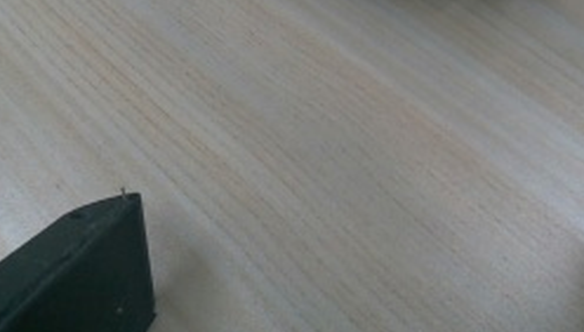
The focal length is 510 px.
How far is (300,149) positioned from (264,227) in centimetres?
2.0

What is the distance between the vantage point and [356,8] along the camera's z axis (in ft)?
0.437

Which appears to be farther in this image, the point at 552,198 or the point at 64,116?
the point at 64,116

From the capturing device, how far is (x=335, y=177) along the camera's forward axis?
11.1 cm

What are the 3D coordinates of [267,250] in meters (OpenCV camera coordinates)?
(-0.005, 0.017, 0.104)

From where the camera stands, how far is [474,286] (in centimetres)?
9.6

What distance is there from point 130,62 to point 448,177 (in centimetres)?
8.2

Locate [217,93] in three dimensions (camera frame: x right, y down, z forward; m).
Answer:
(-0.017, -0.017, 0.124)

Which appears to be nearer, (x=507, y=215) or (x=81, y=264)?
(x=81, y=264)

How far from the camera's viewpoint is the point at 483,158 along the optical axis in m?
0.109

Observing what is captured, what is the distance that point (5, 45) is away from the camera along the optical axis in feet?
0.451

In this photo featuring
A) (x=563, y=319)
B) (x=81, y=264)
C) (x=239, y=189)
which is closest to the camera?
(x=81, y=264)

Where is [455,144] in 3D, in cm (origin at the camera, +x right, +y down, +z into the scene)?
(3.7, -0.5, 11.1)

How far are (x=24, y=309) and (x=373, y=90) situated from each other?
0.085 m

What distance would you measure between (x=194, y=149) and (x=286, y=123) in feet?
0.070

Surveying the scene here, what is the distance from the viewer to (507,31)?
12.5 centimetres

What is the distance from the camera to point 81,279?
67mm

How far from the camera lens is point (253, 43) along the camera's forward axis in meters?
0.131

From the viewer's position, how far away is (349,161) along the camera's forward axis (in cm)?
11.2

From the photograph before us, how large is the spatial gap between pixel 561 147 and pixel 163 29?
3.97 inches

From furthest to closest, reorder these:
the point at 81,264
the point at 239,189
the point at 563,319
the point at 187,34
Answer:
the point at 187,34
the point at 239,189
the point at 563,319
the point at 81,264

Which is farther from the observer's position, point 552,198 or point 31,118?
point 31,118

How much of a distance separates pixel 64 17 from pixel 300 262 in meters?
0.092
